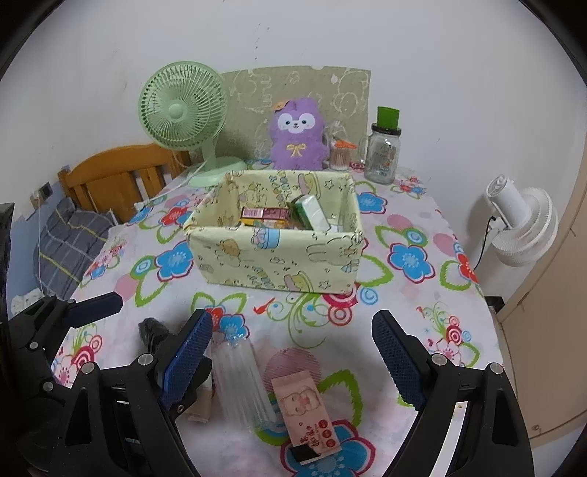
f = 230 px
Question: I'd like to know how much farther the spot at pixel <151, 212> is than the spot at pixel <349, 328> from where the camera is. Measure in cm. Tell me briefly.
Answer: 21.4 cm, approximately.

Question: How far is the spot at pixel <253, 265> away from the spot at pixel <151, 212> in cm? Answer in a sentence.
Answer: It's about 37.2 cm.

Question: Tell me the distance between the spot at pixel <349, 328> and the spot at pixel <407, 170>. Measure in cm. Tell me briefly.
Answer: Roughly 54.6 cm.

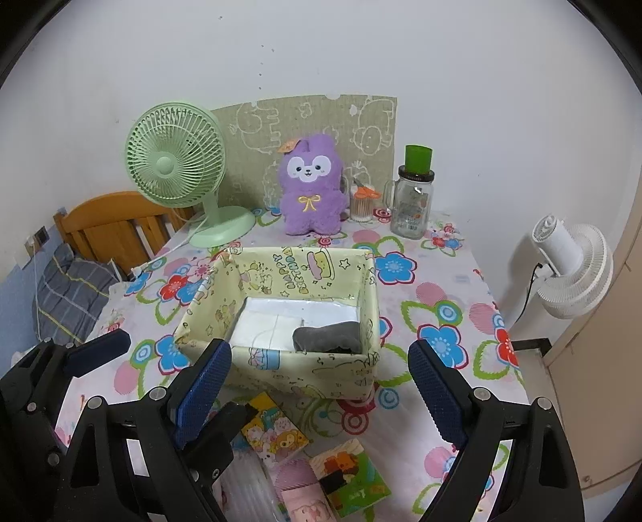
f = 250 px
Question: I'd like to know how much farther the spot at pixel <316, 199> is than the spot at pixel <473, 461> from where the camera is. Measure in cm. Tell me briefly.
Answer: 43.0 cm, approximately.

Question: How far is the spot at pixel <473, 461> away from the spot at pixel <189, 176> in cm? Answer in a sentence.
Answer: It's about 47.8 cm.

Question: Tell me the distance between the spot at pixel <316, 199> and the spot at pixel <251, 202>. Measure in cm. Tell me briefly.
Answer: Roughly 24.1 cm.

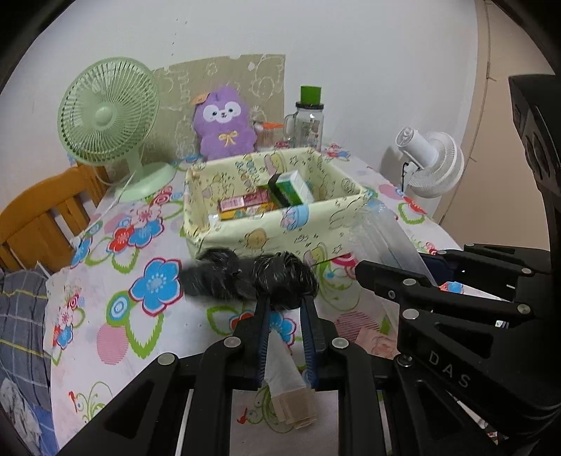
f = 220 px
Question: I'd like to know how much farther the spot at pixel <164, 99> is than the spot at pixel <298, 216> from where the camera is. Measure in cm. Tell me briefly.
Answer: 20.8 cm, approximately.

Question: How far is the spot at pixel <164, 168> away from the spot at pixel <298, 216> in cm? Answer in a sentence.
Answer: It's about 43.5 cm.

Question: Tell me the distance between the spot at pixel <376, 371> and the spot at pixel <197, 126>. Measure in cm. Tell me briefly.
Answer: Roughly 55.0 cm.

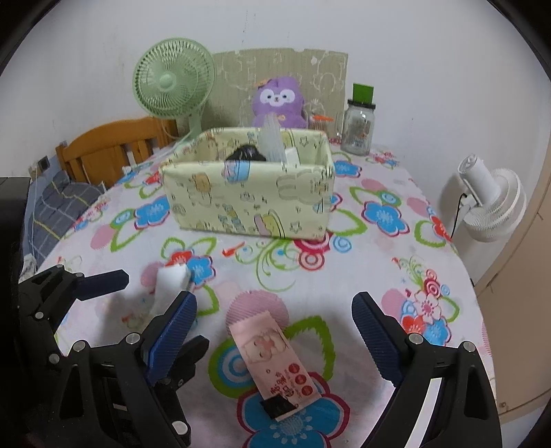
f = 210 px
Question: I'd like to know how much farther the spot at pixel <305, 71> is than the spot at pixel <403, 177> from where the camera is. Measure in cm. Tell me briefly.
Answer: 6.3 cm, approximately.

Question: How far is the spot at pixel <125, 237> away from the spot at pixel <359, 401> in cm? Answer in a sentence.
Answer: It's about 35.5 cm.

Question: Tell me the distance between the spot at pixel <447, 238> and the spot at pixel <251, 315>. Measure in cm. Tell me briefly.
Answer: Roughly 31.3 cm.

